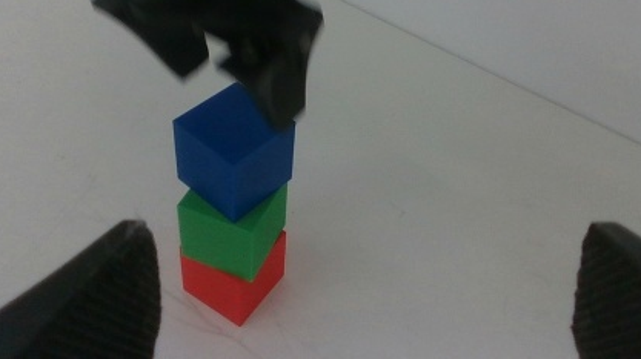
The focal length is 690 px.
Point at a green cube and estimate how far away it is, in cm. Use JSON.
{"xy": [228, 244], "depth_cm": 42.4}
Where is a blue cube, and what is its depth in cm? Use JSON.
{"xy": [234, 152], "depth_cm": 37.8}
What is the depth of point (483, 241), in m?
0.535
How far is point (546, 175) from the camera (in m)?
0.591
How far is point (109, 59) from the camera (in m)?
0.640
